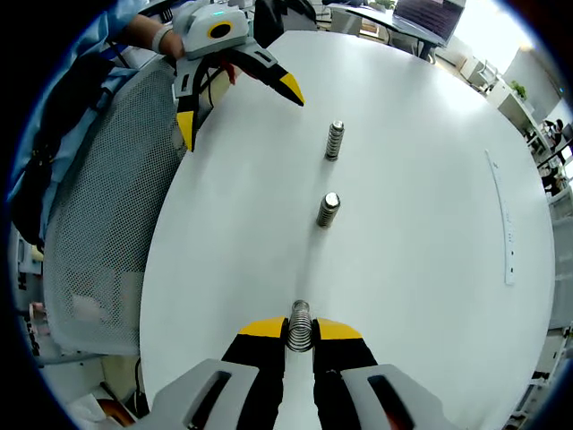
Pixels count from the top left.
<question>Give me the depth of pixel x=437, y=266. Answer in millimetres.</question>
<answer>185 mm</answer>
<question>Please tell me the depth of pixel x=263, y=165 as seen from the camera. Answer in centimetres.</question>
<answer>22.3 cm</answer>
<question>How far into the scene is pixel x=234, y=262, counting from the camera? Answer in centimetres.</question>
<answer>19.4 cm</answer>
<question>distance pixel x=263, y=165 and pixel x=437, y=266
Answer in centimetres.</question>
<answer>25.3 cm</answer>
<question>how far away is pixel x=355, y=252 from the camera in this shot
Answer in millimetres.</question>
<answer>194 mm</answer>
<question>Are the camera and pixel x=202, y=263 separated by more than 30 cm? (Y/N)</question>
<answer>N</answer>
